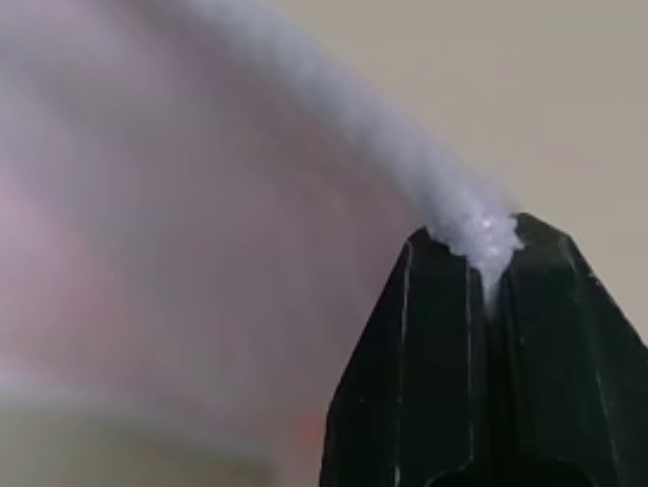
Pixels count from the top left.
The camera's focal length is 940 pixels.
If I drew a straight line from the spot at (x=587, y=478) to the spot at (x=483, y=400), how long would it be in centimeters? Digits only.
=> 1.4
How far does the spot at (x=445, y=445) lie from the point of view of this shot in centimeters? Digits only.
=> 8.3
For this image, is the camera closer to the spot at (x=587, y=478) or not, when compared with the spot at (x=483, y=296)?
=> yep
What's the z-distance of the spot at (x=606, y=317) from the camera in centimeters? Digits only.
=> 9.9
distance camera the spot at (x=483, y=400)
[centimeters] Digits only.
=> 9.0
